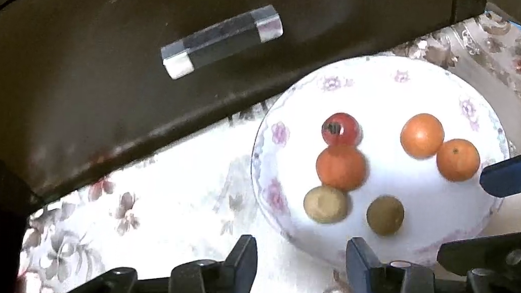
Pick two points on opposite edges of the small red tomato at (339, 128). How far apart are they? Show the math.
Actual size: about 2.9 cm
Endpoints: (321, 128), (360, 129)
Size in pixels = sqrt((360 - 321)^2 + (129 - 128)^2) = 39 px
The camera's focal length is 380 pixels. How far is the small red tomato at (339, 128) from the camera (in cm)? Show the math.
Distance from the camera = focal length * actual size / size in pixels = 380 * 2.9 / 39 = 28.3 cm
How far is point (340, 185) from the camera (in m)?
0.253
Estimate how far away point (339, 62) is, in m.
0.307
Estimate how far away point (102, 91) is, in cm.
26.3
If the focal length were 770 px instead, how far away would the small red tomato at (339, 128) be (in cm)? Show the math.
Distance from the camera = focal length * actual size / size in pixels = 770 * 2.9 / 39 = 57.3 cm
